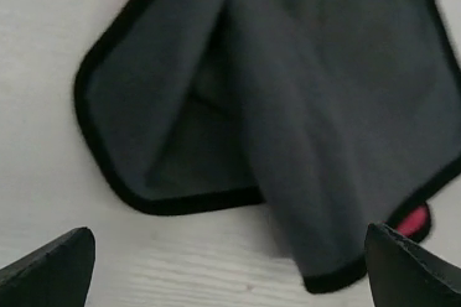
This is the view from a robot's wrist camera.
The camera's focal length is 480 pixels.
What is the forward (approach-axis) distance from the jaw tips to the dark grey cloth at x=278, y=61?
Options: 195 mm | 117 mm
Answer: 117 mm
My fingers vs the dark grey cloth: how far apart, left to right?
Answer: 20 mm right.
